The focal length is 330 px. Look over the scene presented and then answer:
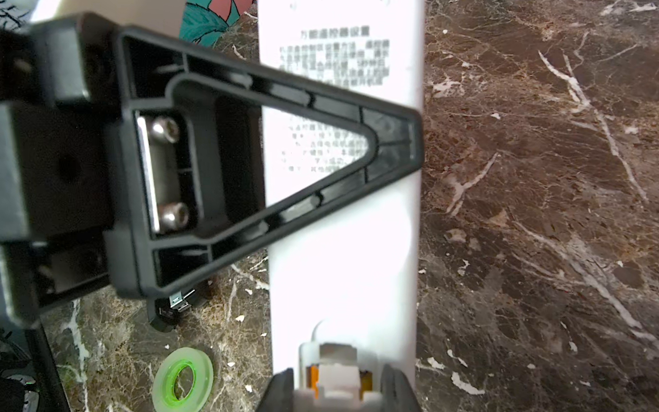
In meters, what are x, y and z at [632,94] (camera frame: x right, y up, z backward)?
(0.259, 0.090, -0.279)

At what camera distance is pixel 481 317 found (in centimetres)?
24.1

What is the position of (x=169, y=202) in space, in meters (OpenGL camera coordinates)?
(-0.043, 0.001, -0.090)

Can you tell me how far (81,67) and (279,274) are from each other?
7.0 centimetres

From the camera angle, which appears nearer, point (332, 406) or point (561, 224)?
point (332, 406)

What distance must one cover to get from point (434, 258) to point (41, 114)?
0.835 feet

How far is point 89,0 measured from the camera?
0.312 feet

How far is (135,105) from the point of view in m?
0.083

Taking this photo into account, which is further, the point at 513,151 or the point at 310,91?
the point at 513,151

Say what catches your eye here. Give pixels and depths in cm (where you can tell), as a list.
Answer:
- green tape roll [182,383]: 29.3 cm
- batteries [313,378]

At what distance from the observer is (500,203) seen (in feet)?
0.898

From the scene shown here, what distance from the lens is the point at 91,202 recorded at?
0.083 metres

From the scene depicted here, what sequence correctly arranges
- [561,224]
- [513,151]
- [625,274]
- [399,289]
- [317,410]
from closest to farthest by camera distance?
[317,410] < [399,289] < [625,274] < [561,224] < [513,151]

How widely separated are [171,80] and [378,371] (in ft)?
0.309

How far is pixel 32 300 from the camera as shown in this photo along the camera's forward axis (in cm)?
7.6

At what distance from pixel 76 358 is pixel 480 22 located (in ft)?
1.807

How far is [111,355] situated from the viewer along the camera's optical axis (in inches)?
13.04

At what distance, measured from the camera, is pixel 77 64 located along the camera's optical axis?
7.6 centimetres
